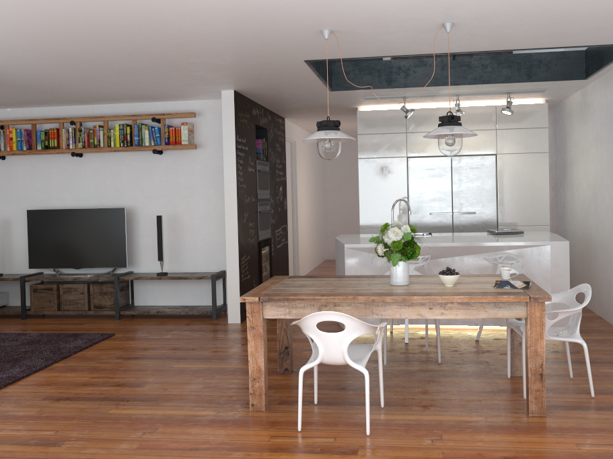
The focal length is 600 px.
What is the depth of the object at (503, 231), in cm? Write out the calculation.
Edges: (487, 231), (523, 231)
True span ~ 39.1 cm
Apparent span = 523 - 487 = 36 px
Depth = focal length * true span / apparent span = 600 * 39.1 / 36 = 651.7 cm
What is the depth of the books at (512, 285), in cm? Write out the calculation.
Edges: (494, 284), (530, 285)
True span ~ 23.5 cm
Apparent span = sqrt((530 - 494)**2 + (285 - 284)**2) = 36 px
Depth = focal length * true span / apparent span = 600 * 23.5 / 36 = 391.7 cm
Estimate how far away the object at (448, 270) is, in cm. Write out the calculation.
Edges: (438, 273), (459, 273)
True span ~ 14.1 cm
Apparent span = 459 - 438 = 21 px
Depth = focal length * true span / apparent span = 600 * 14.1 / 21 = 402.9 cm
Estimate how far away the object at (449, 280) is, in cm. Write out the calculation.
Edges: (438, 275), (459, 275)
True span ~ 14.5 cm
Apparent span = 459 - 438 = 21 px
Depth = focal length * true span / apparent span = 600 * 14.5 / 21 = 414.3 cm
